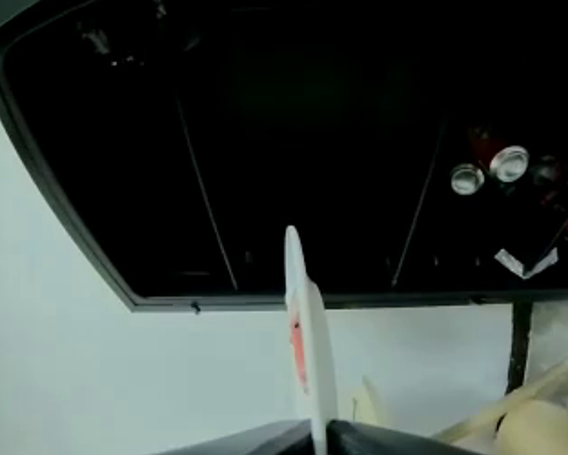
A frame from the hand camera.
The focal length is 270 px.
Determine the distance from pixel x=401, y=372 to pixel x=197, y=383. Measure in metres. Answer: 0.654
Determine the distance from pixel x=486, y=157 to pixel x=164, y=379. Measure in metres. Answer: 1.010
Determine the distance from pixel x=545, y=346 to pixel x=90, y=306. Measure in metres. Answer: 1.558
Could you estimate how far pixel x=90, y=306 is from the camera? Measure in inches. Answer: 32.9
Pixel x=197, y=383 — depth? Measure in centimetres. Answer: 77.4
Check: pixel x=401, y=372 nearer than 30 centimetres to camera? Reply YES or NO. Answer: NO
